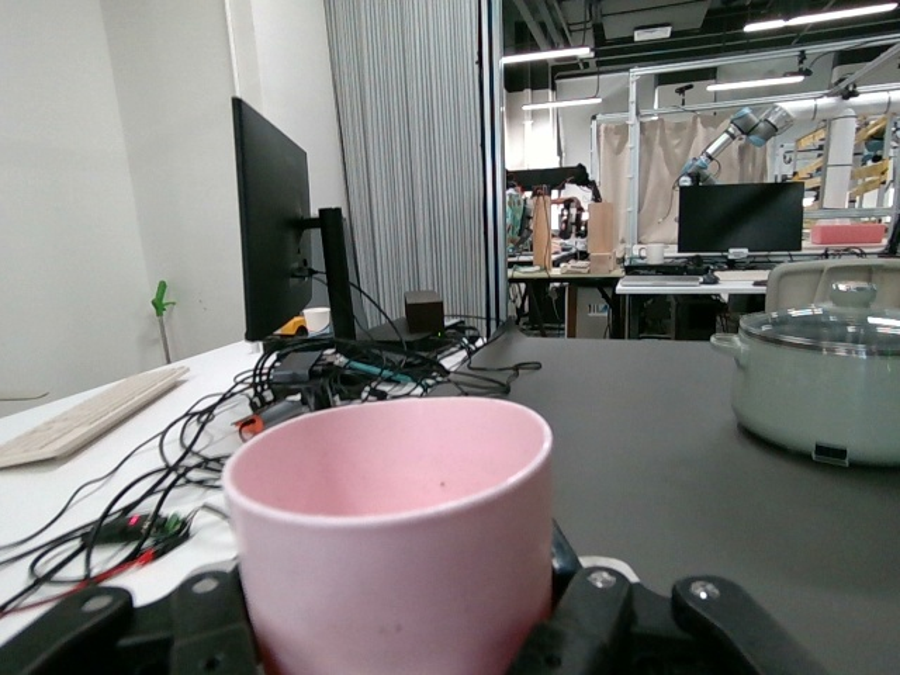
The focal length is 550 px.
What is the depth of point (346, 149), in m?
2.652
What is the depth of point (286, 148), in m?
0.935
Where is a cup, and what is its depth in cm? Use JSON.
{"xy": [387, 543], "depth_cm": 8.4}
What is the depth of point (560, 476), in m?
0.624
